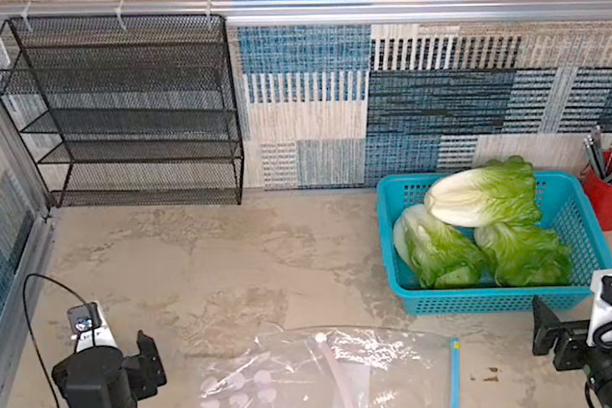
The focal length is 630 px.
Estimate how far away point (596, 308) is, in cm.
75.6
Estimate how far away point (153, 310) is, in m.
1.071
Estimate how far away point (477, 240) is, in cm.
109.3
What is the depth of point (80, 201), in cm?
123.9
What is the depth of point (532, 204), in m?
1.037
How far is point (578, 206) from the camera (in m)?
1.078
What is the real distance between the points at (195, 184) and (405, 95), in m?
0.441
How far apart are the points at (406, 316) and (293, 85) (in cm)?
43.8
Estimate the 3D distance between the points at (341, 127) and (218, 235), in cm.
30.0
